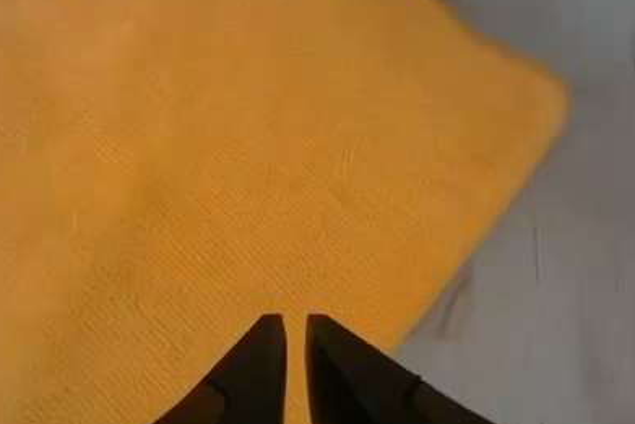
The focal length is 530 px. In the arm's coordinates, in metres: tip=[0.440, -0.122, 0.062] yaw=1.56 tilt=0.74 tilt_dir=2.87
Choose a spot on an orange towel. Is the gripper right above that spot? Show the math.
Orange towel: at (104, 199)
Spot straight below the gripper: (245, 378)
Error right in the image ≈ -0.047 m
Error up in the image ≈ 0.053 m
Image right, in the arm's axes = (cos(yaw), sin(yaw)) = (cos(1.56), sin(1.56)) = (0.011, 1.000)
Image up, in the arm's axes = (-sin(yaw), cos(yaw)) = (-1.000, 0.011)
Move = error right × image right + error up × image up = -0.047 × (0.011, 1.000) + 0.053 × (-1.000, 0.011) = (-0.054, -0.046) m
Goal = tip + move = (0.440, -0.122) + (-0.054, -0.046) = (0.386, -0.168) m
Distance to move = √((-0.054)² + (-0.046)²) = 0.071 m
Lined up (within 0.02 m)? 0.071 ≥ 0.02, so no
